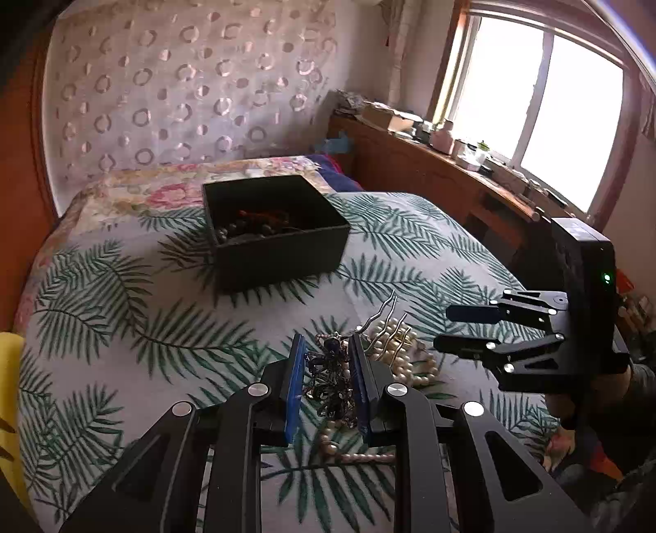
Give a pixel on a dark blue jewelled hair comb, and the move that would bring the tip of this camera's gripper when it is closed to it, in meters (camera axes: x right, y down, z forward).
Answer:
[330, 371], offset (0.001, 0.011, -0.011)

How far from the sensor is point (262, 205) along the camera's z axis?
0.973ft

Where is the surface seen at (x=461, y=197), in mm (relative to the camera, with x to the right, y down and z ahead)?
(734, -454, 1196)

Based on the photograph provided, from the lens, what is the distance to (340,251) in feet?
0.826

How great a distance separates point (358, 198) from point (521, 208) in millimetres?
1031

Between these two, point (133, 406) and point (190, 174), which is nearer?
point (133, 406)

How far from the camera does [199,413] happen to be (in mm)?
69

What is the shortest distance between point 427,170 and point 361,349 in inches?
59.98

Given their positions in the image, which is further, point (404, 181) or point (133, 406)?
point (404, 181)

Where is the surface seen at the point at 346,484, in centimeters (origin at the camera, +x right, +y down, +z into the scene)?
(1.2, 13.3, 12.4)

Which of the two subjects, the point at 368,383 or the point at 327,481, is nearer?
the point at 368,383

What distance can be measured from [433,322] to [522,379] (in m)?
0.137

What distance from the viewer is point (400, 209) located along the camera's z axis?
1.379ft

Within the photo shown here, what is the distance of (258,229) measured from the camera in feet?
0.923

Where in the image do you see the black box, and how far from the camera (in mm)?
(279, 254), 214 mm

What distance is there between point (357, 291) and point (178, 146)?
1.959 m

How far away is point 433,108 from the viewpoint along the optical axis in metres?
1.502

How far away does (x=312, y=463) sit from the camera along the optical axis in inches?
5.19

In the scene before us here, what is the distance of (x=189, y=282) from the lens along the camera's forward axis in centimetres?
21.9
